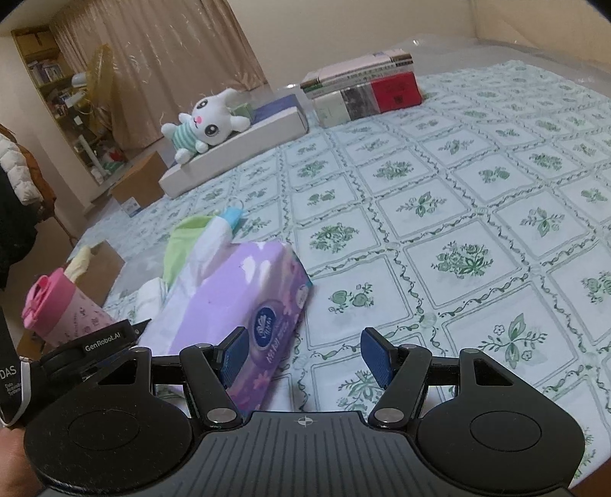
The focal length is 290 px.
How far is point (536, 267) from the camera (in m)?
0.176
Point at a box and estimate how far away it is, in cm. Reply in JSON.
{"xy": [287, 125], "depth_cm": 53.7}
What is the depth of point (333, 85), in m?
0.494
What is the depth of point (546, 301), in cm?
15.5
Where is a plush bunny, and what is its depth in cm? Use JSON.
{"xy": [210, 123], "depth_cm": 53.2}
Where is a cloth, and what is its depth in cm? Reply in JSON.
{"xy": [393, 206], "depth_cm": 29.9}
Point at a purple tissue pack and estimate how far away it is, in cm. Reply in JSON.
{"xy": [257, 290], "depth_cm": 19.7}
